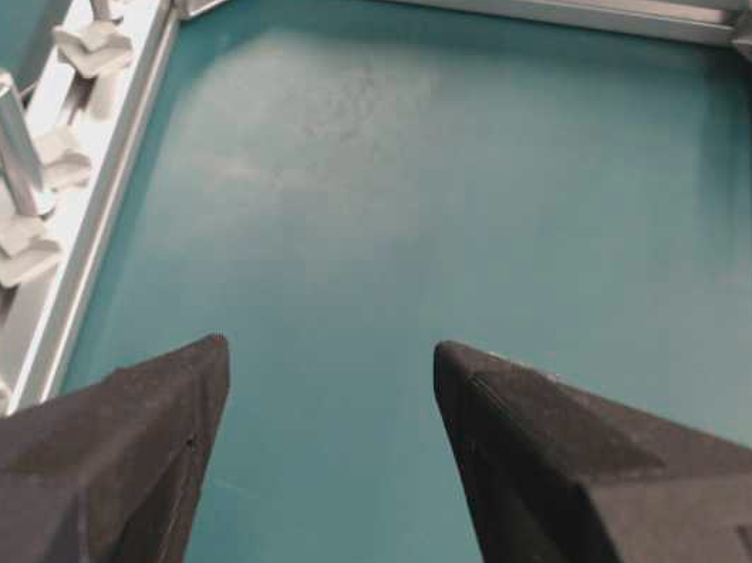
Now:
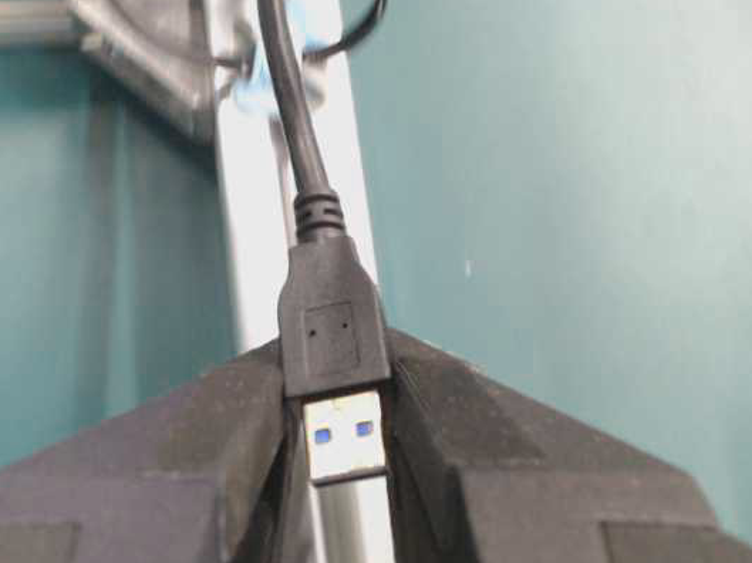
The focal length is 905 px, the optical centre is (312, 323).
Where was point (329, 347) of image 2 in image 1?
out of view
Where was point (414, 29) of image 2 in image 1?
out of view
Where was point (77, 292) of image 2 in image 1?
[715, 181]
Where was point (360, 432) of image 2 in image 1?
out of view
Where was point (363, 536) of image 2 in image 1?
out of view
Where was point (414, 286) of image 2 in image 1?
out of view
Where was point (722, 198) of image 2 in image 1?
out of view
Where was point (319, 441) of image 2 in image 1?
out of view
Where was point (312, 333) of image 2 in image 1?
out of view
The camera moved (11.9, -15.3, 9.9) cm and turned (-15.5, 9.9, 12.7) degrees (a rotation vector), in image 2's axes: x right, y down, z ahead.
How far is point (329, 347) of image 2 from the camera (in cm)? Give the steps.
In image 1: out of view, so can't triangulate
Depth: about 11.6 cm
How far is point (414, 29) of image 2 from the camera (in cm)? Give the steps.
In image 1: out of view, so can't triangulate
Depth: about 23.9 cm
